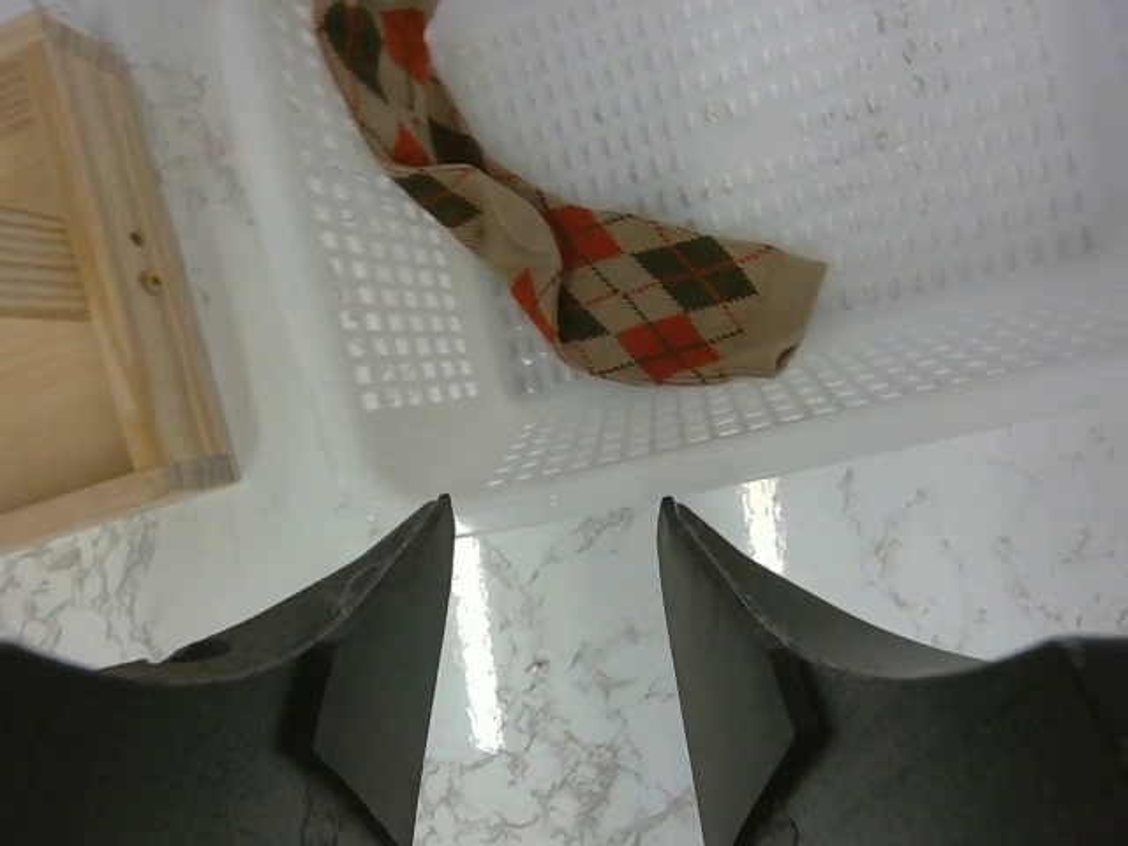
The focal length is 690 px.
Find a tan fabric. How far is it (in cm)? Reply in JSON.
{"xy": [640, 300], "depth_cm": 31.0}
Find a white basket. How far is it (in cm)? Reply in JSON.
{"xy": [926, 145], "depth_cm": 29.3}
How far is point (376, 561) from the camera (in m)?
0.110
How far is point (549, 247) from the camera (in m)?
0.302
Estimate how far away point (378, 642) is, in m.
0.091
